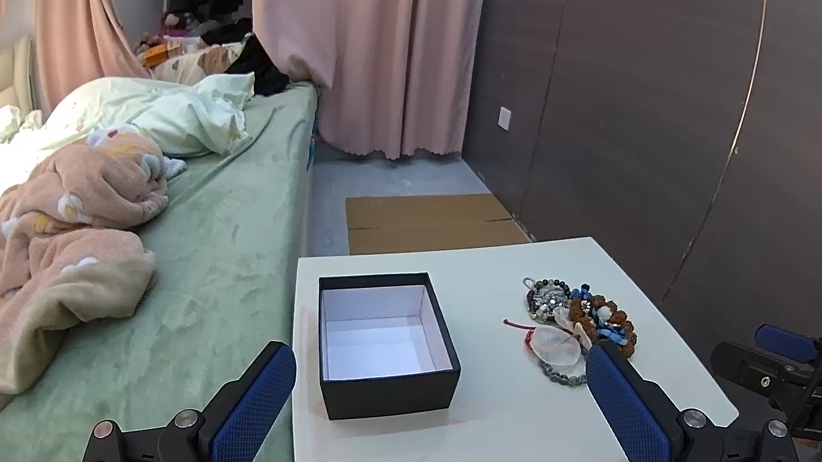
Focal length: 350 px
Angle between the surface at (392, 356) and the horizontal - 1 degree
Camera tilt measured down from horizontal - 33 degrees
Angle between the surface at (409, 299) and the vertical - 1 degree
